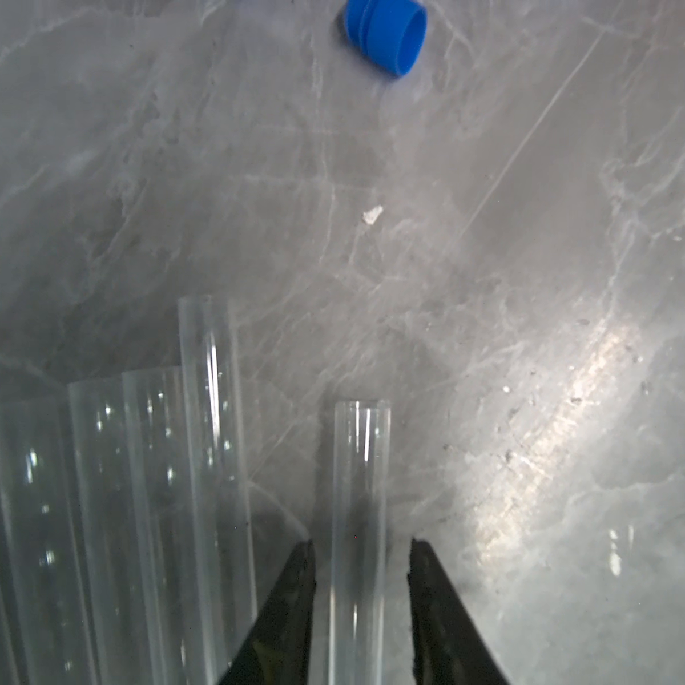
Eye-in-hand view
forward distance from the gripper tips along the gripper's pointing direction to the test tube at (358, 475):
0.8 inches.
